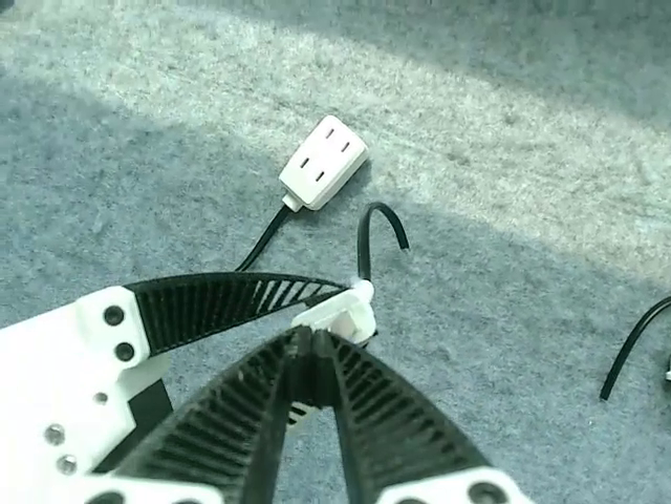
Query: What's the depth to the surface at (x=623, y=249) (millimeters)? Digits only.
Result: 271
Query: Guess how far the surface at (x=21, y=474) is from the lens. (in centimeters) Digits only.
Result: 10.5
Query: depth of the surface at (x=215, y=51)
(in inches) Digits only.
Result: 11.8
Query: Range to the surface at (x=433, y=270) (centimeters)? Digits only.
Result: 27.8
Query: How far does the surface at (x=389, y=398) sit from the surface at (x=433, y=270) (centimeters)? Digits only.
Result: 18.5
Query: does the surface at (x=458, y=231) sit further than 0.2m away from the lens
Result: yep
